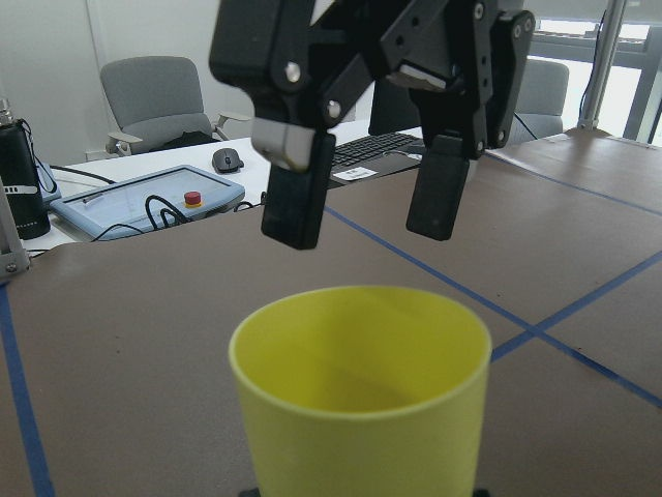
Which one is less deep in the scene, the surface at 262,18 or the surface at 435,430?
the surface at 435,430
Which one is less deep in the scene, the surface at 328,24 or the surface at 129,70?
the surface at 328,24
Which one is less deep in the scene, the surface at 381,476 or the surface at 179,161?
the surface at 381,476
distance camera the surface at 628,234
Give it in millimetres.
~640 mm
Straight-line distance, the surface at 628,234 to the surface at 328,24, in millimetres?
~626 mm
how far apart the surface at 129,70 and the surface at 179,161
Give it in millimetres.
~952 mm
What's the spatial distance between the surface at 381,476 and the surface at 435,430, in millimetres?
~17 mm
